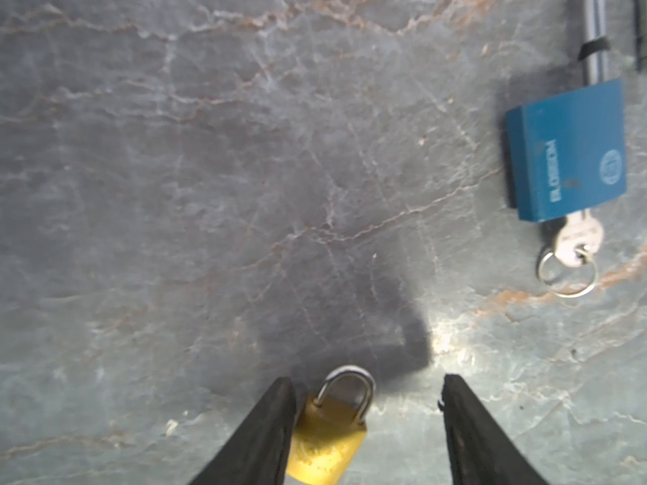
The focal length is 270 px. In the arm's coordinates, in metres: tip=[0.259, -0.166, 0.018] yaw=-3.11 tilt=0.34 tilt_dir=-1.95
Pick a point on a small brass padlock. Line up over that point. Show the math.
Small brass padlock: pixel (327, 437)
Spot straight below the gripper: (357, 377)
Error right in the picture ~ -0.012 m
Error up in the picture ~ -0.011 m
Picture right, in the arm's axes = (cos(yaw), sin(yaw)) = (cos(-3.11), sin(-3.11)) = (-1.000, -0.032)
Picture up, in the arm's axes = (-sin(yaw), cos(yaw)) = (0.032, -1.000)
Move = error right * picture right + error up * picture up = -0.012 * (-1.000, -0.032) + (-0.011) * (0.032, -1.000) = (0.012, 0.011) m
Goal = tip + move = (0.259, -0.166) + (0.012, 0.011) = (0.271, -0.155) m
Distance to move = sqrt(0.012**2 + 0.011**2) = 0.016 m
Lined up before the move (within 0.02 m)? 0.016 < 0.02, so yes
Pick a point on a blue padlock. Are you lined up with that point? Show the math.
Blue padlock: pixel (567, 150)
Spot straight below the gripper: (357, 377)
Error right in the picture ~ 0.062 m
Error up in the picture ~ 0.077 m
Picture right, in the arm's axes = (cos(yaw), sin(yaw)) = (cos(-3.11), sin(-3.11)) = (-1.000, -0.032)
Picture up, in the arm's axes = (-sin(yaw), cos(yaw)) = (0.032, -1.000)
Move = error right * picture right + error up * picture up = 0.062 * (-1.000, -0.032) + 0.077 * (0.032, -1.000) = (-0.060, -0.079) m
Goal = tip + move = (0.259, -0.166) + (-0.060, -0.079) = (0.199, -0.245) m
Distance to move = sqrt((-0.060)**2 + (-0.079)**2) = 0.099 m
Lined up (within 0.02 m)? 0.099 >= 0.02, so no
